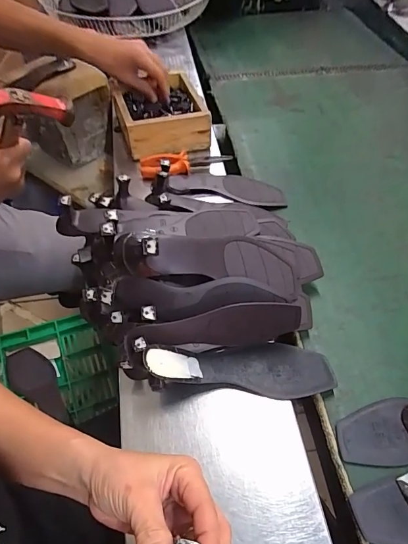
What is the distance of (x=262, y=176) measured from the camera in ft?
2.467

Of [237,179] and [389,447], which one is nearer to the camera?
[389,447]

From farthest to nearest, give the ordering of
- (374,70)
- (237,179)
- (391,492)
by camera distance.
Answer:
(374,70) > (237,179) > (391,492)

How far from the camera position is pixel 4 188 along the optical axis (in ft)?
2.053

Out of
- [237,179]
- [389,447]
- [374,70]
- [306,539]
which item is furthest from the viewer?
[374,70]

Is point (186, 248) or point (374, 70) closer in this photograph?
point (186, 248)

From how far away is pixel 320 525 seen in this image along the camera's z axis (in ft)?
1.012

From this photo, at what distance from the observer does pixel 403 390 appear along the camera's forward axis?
1.381 feet

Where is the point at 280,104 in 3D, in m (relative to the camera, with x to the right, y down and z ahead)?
(0.183, -0.354, 0.977)

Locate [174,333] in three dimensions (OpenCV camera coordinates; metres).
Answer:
(-0.032, 0.077, 0.423)

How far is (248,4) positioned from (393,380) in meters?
1.440

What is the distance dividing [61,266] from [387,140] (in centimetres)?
69.6

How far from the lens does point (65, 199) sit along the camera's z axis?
547 millimetres

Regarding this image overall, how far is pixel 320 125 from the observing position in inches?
34.91

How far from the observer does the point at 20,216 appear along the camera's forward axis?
796 millimetres

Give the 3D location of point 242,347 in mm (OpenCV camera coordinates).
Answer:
(50, 101, 455)

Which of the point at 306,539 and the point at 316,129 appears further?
the point at 316,129

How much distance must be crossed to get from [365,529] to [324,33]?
1439 mm

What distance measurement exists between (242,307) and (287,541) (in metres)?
0.244

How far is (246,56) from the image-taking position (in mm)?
1228

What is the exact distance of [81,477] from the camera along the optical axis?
25.6cm

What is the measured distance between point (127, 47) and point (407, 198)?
552 mm

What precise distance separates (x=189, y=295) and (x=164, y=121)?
15.92 inches
